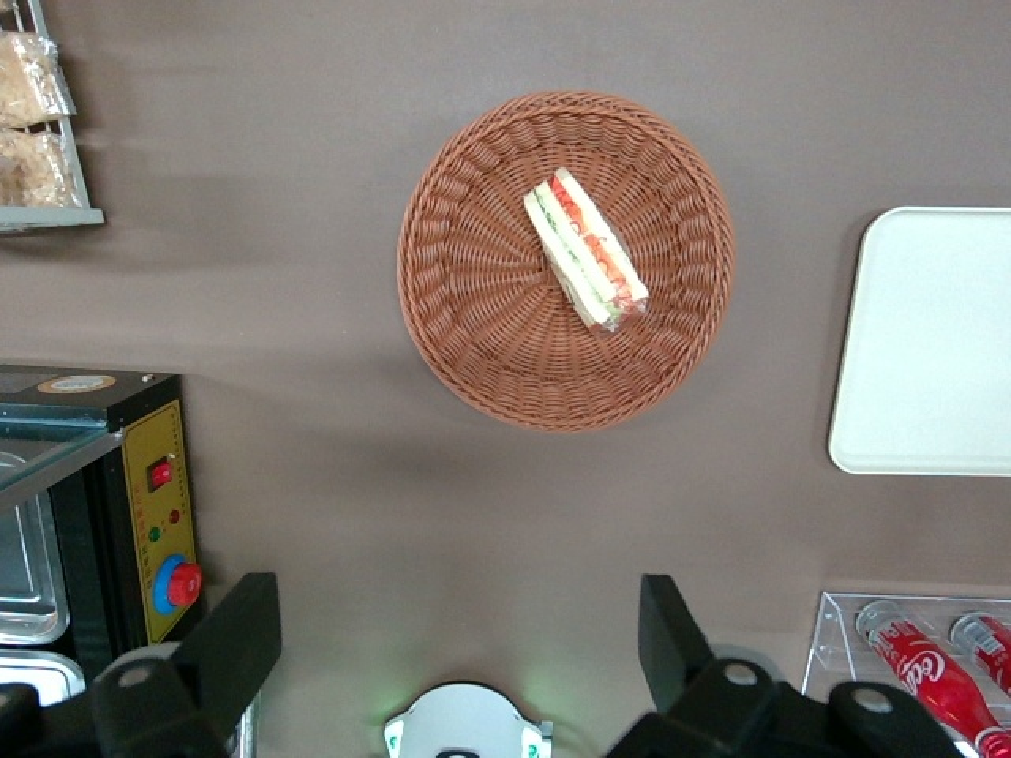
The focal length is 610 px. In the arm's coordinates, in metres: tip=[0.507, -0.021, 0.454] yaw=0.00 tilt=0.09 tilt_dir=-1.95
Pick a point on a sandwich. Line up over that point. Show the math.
Sandwich: at (588, 255)
Where the gripper would land: (508, 329)
Offset right in the picture ≈ 0.066 m
Offset up in the picture ≈ 0.073 m
Picture right, in the arm's axes = (cos(yaw), sin(yaw)) = (cos(0.00), sin(0.00)) = (1.000, 0.000)
Picture up, in the arm's axes = (-sin(yaw), cos(yaw)) = (0.000, 1.000)
Move = offset right × picture right + offset up × picture up = 0.066 × (1.000, 0.000) + 0.073 × (0.000, 1.000) = (0.066, 0.073) m
Goal = tip + move = (0.507, -0.021) + (0.066, 0.073) = (0.573, 0.052) m
Length of the move = √(0.066² + 0.073²) = 0.098 m
Lined up to begin with (within 0.02 m)? 0.098 ≥ 0.02, so no
